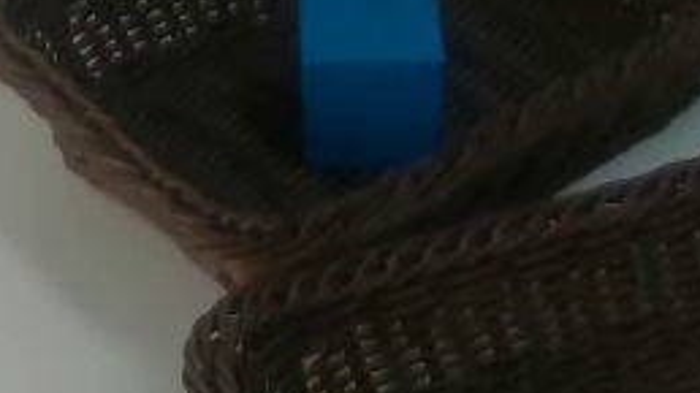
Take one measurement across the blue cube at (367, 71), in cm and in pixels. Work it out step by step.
Actual size: about 4.8 cm
Edge pixels: (302, 71), (443, 71)
Size in pixels = 443 - 302 = 141 px
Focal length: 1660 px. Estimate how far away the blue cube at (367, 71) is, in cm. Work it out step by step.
Distance from the camera = focal length * actual size / size in pixels = 1660 * 4.8 / 141 = 56.5 cm
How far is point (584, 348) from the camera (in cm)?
54.7
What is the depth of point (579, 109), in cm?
55.5
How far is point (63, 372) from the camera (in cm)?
55.7
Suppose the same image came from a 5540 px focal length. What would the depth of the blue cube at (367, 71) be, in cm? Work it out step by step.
Distance from the camera = focal length * actual size / size in pixels = 5540 * 4.8 / 141 = 188.6 cm
